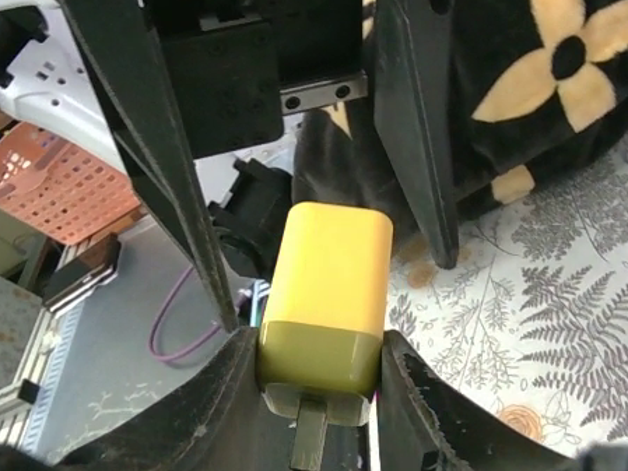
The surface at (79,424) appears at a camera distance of 0.723 m.
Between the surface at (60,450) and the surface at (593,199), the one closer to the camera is the surface at (593,199).
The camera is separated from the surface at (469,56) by 0.443 m.
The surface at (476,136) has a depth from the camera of 0.461 m.
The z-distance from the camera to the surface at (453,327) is 0.491 m.
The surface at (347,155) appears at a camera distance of 0.466 m.
